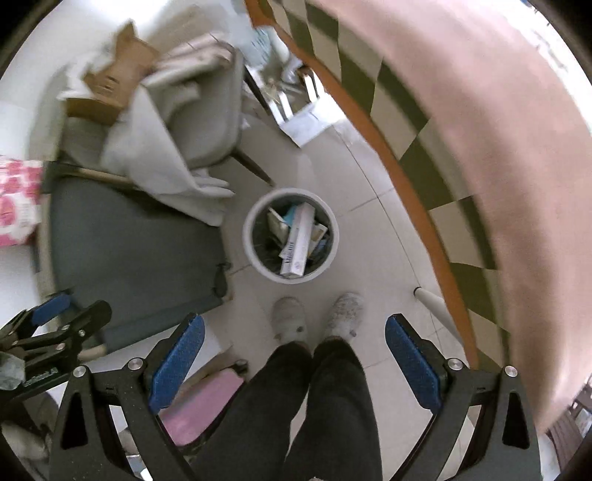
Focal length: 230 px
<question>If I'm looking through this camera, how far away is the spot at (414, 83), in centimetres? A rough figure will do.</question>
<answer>roughly 12 centimetres</answer>
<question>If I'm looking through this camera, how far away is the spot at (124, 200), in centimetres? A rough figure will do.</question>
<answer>roughly 45 centimetres</answer>
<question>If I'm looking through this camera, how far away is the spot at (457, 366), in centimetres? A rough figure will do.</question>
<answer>roughly 6 centimetres</answer>
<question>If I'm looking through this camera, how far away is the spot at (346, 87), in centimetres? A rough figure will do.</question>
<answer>roughly 26 centimetres</answer>
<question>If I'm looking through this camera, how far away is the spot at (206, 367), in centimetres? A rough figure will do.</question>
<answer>roughly 83 centimetres</answer>
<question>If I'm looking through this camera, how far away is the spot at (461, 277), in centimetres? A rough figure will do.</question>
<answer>roughly 23 centimetres</answer>
